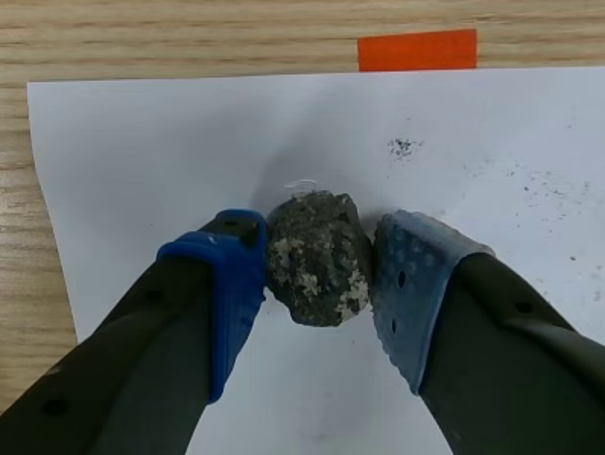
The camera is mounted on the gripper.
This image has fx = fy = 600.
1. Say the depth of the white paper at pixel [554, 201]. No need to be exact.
Looking through the camera, the white paper at pixel [554, 201] is about 12 cm away.
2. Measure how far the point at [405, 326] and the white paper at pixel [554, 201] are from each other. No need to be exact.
In the real scene, the point at [405, 326] and the white paper at pixel [554, 201] are separated by 4 cm, point to point.
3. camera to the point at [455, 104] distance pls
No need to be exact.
The camera is separated from the point at [455, 104] by 11 cm.
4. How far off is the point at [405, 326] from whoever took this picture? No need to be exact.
From where the picture was taken, the point at [405, 326] is about 12 cm away.
